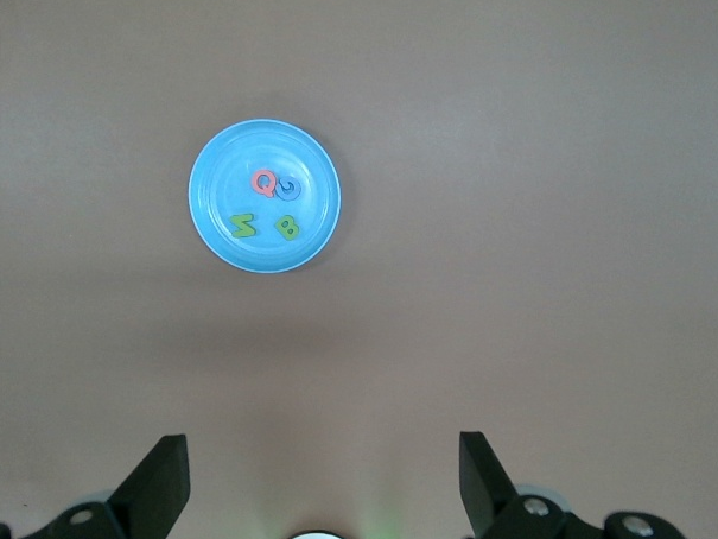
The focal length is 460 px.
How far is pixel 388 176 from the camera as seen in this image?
2.012ft

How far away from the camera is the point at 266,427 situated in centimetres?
67.7

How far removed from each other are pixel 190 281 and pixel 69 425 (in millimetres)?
299

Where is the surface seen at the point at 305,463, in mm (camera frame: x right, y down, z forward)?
(-80, 292, 686)

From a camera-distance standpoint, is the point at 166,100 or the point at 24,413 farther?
the point at 24,413

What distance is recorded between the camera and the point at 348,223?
62.4 centimetres

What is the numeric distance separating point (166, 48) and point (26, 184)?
269 millimetres

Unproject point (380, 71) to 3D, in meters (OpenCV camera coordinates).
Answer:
(0.028, -0.254, 0.591)

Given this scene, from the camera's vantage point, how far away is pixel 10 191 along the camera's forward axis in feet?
2.035

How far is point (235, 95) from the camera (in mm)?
598

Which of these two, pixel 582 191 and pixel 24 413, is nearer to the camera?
pixel 582 191

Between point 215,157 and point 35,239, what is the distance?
287 mm

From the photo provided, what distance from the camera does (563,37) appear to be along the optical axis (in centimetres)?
58.1

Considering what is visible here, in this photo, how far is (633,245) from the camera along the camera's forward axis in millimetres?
625

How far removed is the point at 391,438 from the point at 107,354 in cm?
43.3

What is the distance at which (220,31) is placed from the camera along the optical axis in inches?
23.01

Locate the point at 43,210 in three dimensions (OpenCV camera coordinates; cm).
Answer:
(-43.6, -8.1, 62.4)

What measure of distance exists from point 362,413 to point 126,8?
2.064 feet

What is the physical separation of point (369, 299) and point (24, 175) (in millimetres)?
502

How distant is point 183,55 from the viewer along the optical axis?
1.935ft

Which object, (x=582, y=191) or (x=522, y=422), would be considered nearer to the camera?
(x=582, y=191)
